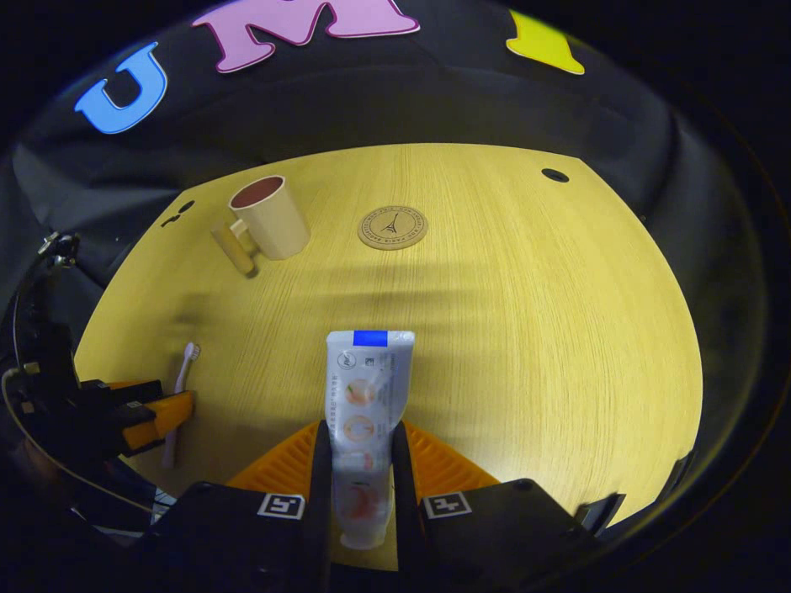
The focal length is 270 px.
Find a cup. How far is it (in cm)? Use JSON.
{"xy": [270, 219], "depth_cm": 29.9}
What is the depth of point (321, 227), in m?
0.369
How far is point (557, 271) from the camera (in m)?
0.241
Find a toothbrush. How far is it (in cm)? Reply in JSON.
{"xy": [188, 357], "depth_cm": 28.9}
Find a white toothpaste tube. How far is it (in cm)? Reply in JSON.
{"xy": [368, 378], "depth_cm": 12.5}
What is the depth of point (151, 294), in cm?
41.6
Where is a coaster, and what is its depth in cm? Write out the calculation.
Location: (391, 227)
Opposite edges: (359, 228), (427, 228)
Size in the image = 427 - 359 = 68 px
Actual size ≈ 8.8 cm
Distance = focal length × actual size / size in the image = 270 × 8.8 / 68 = 34.9 cm
